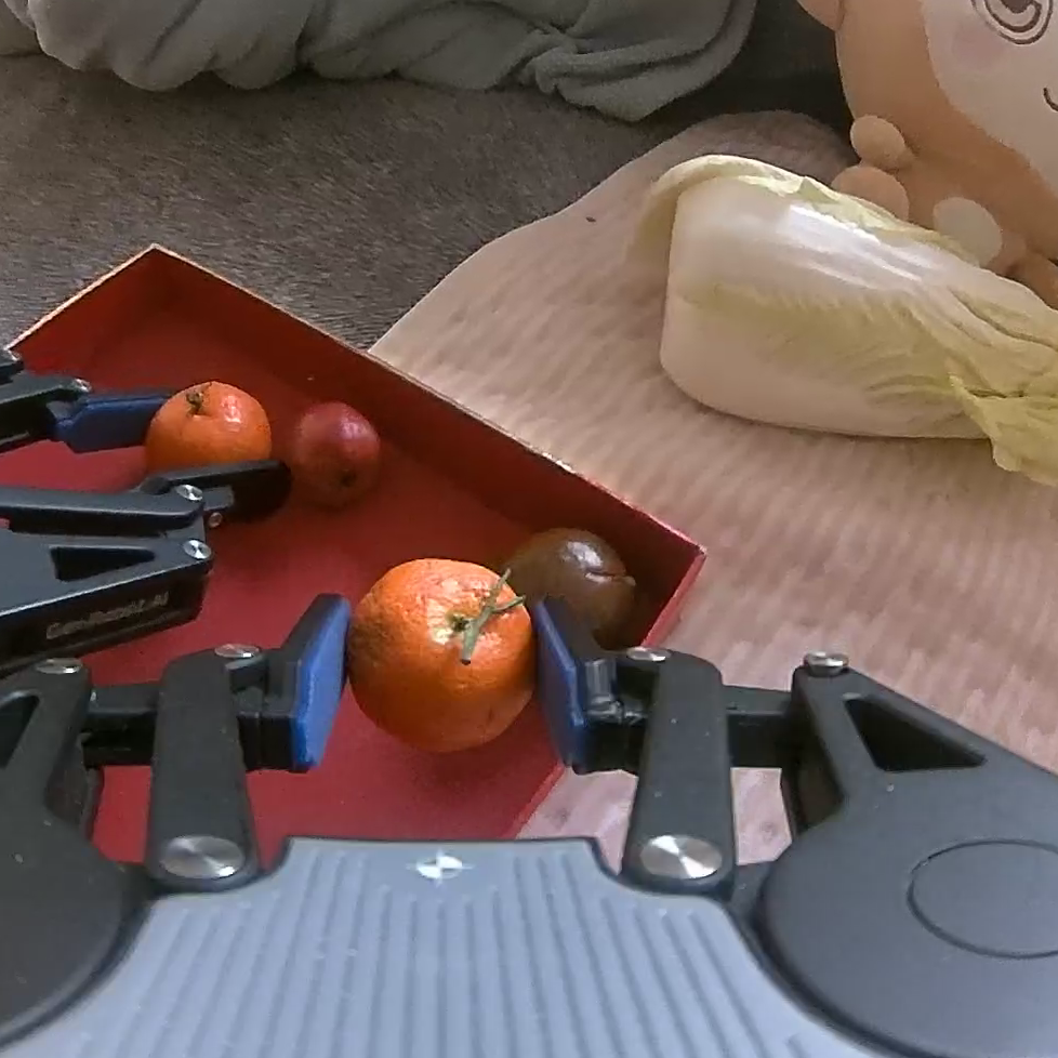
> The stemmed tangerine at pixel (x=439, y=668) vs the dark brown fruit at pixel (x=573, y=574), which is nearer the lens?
the stemmed tangerine
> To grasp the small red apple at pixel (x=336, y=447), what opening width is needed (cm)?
3.0 cm
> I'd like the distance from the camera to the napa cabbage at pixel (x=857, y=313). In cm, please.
22.9 cm
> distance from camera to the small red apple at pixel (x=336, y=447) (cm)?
24.5 cm
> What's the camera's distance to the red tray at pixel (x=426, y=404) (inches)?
9.8 in
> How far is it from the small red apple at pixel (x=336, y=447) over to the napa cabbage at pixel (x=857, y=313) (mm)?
168 mm
